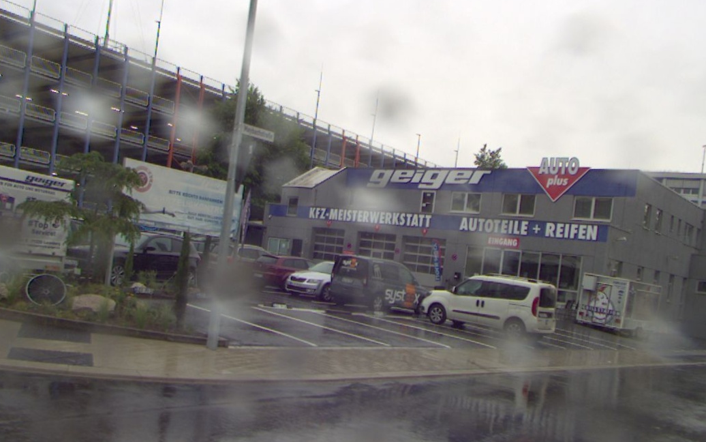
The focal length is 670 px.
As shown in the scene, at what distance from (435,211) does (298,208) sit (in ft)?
36.1

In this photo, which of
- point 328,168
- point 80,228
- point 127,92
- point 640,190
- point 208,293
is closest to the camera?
point 80,228

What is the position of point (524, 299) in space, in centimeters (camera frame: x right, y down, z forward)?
(517, 232, 2062)

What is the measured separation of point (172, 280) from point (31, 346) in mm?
8016

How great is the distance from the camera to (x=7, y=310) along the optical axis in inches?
356

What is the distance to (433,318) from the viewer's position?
73.7 ft

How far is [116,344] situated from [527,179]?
4012 centimetres

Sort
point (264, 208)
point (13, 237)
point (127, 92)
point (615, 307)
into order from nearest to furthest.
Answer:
1. point (13, 237)
2. point (615, 307)
3. point (127, 92)
4. point (264, 208)

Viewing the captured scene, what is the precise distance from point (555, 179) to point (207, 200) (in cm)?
3275

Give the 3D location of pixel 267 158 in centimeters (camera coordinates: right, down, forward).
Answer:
(-760, -522, 5906)

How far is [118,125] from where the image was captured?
52536 mm

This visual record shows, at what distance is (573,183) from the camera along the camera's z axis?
43845 mm

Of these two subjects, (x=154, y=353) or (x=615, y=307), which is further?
(x=615, y=307)

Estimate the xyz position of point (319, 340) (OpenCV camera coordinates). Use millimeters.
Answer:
(-662, 2237, 13002)

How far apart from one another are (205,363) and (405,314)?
16281 mm

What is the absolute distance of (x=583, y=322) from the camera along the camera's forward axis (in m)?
35.0

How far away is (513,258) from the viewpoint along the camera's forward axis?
49818mm

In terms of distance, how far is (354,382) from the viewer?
9.07 meters

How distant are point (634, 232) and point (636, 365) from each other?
77.2ft

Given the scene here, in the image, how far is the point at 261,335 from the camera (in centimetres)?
1207

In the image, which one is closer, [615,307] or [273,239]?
[615,307]

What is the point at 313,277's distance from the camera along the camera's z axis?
80.0 ft

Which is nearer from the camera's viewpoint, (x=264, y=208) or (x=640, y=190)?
(x=640, y=190)
